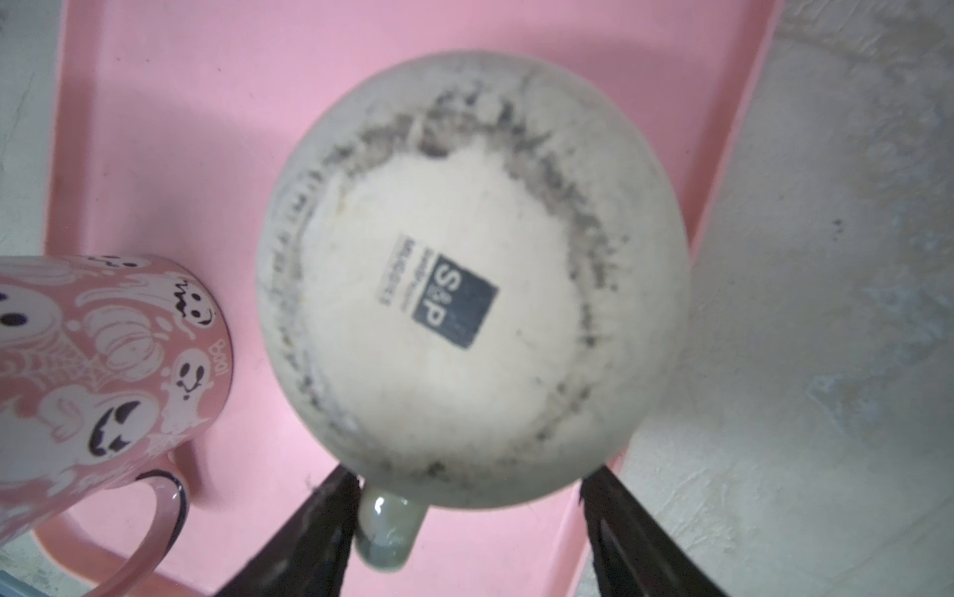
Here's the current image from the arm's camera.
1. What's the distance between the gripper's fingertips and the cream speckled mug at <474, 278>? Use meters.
0.068 meters
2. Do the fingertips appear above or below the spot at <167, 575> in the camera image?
above
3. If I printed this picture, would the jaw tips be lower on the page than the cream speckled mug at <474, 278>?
yes
